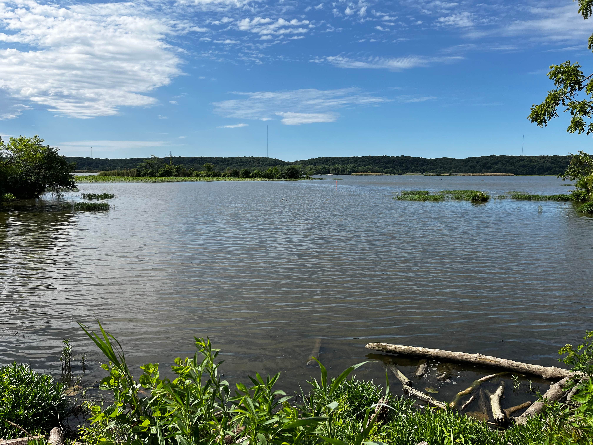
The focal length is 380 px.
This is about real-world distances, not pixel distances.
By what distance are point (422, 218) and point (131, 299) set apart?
75.4 ft

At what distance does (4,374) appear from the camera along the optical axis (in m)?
5.25

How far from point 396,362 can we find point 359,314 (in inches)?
91.5

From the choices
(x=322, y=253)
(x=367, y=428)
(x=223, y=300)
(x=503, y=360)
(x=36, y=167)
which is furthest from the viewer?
(x=36, y=167)

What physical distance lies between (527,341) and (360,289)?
4.36m

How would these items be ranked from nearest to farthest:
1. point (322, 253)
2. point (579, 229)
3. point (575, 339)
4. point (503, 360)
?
1. point (503, 360)
2. point (575, 339)
3. point (322, 253)
4. point (579, 229)

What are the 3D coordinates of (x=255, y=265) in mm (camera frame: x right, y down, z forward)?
(-1488, 1541, 13820)

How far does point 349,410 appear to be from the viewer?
4.93 m

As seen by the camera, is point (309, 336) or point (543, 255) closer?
point (309, 336)

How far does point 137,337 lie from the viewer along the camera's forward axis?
7.77 meters

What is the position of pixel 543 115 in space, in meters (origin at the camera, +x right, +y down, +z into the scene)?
(6.31, -2.74, 9.82)

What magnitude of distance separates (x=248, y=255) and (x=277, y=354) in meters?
8.50

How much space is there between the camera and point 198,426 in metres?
2.70

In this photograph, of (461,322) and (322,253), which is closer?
(461,322)

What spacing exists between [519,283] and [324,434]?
11121 mm

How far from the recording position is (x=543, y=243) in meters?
18.6

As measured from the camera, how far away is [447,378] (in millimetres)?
6320

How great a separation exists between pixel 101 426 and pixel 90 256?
43.9 ft

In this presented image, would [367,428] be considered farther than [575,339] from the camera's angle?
No

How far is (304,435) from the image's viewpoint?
2588 millimetres

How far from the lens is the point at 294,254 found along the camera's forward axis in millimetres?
15688

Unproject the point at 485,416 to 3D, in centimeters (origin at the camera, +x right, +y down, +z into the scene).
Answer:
(259, 266, 527)

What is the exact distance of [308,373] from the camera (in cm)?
645
